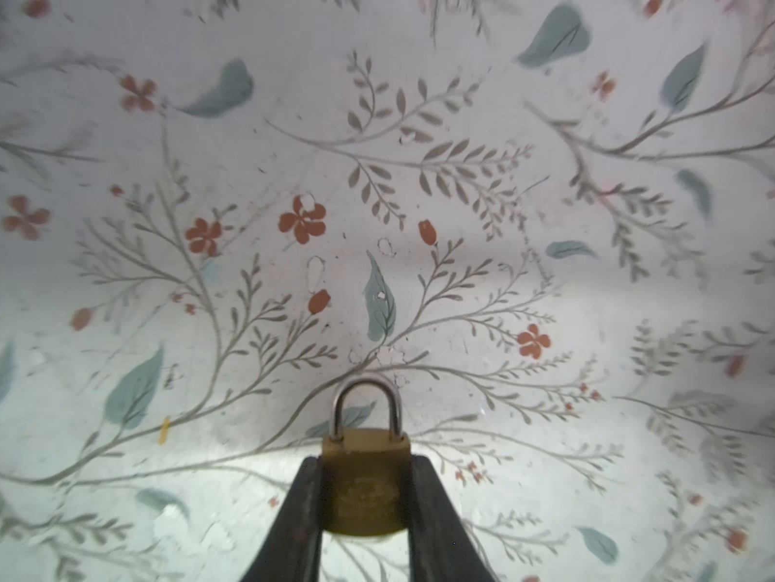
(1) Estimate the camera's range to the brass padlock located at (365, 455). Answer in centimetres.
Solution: Roughly 8.7 cm from the viewpoint.
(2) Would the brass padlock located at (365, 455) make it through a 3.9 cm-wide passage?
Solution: Yep.
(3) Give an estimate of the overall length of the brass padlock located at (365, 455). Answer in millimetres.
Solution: It comes to about 51 mm.
